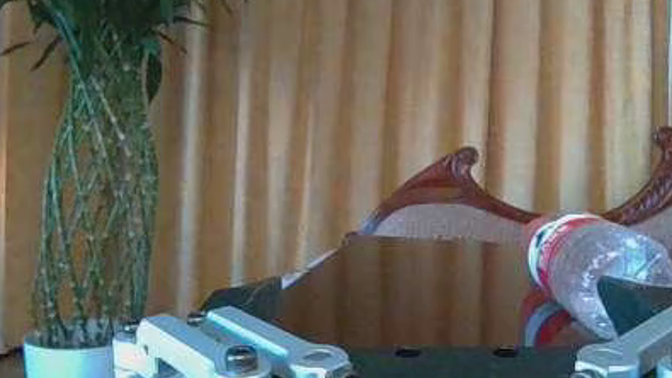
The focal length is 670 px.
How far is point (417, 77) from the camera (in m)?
2.432
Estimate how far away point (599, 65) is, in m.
2.375
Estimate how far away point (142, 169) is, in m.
1.884
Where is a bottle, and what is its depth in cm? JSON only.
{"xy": [577, 249], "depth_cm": 43.8}
